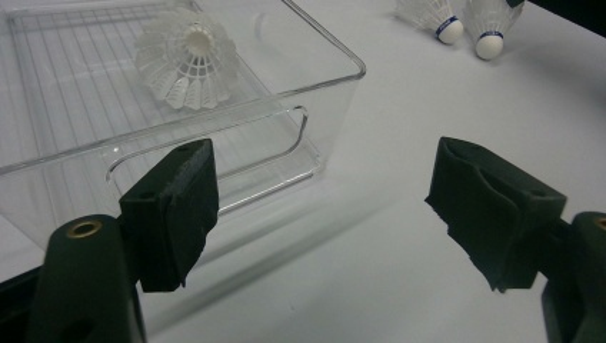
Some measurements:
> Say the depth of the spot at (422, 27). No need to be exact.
The spot at (422, 27) sits 37 cm from the camera.
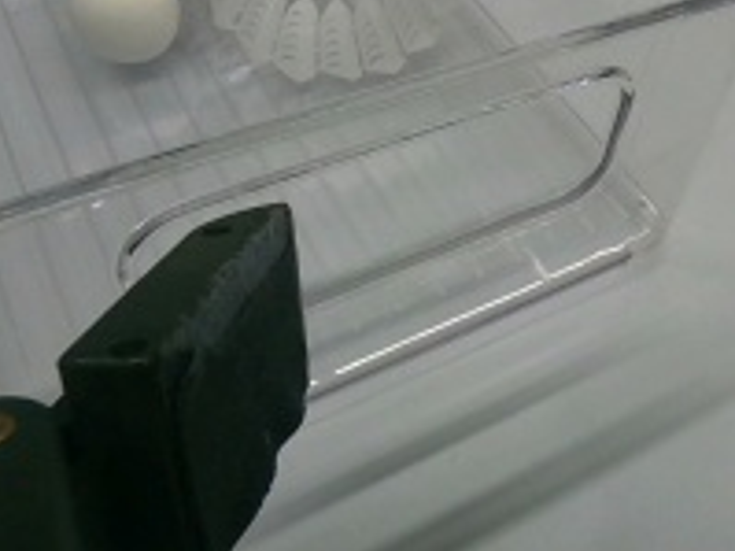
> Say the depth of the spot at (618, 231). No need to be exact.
The spot at (618, 231) sits 19 cm from the camera.
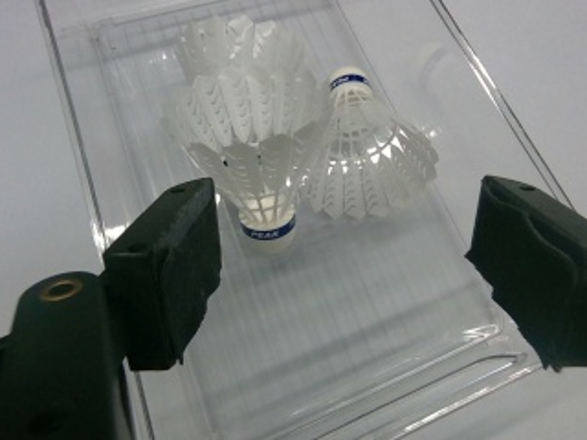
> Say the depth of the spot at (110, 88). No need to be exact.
The spot at (110, 88) sits 23 cm from the camera.
